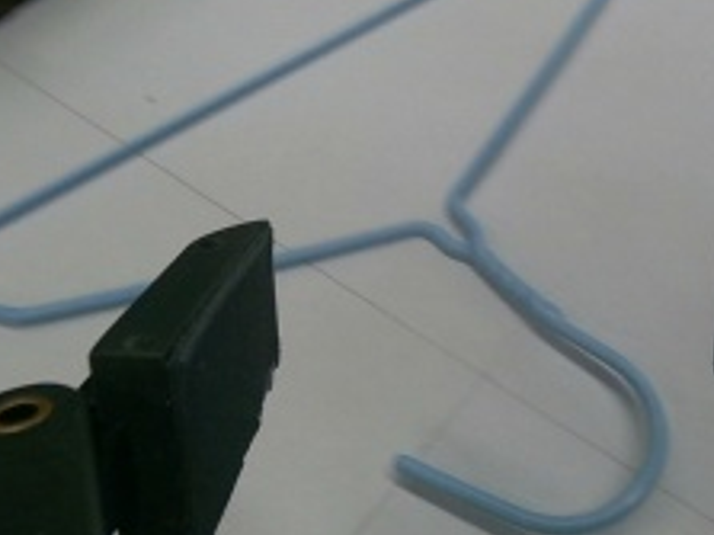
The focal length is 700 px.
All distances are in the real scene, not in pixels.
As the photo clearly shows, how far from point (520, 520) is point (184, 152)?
17.2 centimetres

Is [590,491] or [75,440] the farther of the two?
[590,491]

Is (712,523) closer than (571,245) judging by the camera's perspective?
Yes

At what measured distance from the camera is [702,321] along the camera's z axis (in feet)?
0.569

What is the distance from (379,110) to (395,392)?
0.355ft

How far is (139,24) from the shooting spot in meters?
0.310

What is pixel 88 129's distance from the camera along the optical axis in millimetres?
275

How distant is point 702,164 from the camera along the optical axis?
0.201 metres

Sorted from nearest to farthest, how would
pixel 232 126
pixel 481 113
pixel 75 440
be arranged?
pixel 75 440 → pixel 481 113 → pixel 232 126

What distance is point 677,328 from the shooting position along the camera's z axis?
0.571 ft

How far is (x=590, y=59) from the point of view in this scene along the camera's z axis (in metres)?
0.238

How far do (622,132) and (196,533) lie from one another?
0.187 m

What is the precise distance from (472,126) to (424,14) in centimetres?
6.8

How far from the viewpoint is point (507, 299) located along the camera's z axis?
19.1 centimetres

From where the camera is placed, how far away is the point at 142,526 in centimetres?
7.5

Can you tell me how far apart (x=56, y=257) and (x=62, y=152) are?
5.2 centimetres

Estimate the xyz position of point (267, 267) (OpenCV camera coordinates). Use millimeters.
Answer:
(-12, 0, 98)

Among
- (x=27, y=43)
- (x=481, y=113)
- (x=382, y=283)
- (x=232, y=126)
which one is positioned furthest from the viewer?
(x=27, y=43)

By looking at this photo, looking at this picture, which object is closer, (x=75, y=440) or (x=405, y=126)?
(x=75, y=440)

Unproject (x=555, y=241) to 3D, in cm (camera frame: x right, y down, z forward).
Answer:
(5.8, -0.8, 19.8)

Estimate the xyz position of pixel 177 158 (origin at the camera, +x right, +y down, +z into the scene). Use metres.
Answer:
(-0.063, -0.039, 0.254)

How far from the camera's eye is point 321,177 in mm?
233

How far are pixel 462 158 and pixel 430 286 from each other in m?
0.050
